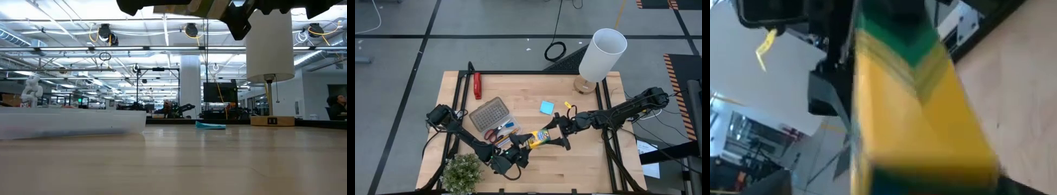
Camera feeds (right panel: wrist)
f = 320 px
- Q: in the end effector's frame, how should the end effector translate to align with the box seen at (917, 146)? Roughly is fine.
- right by 5 millimetres, then up by 26 millimetres
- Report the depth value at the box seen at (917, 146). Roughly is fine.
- 75 millimetres
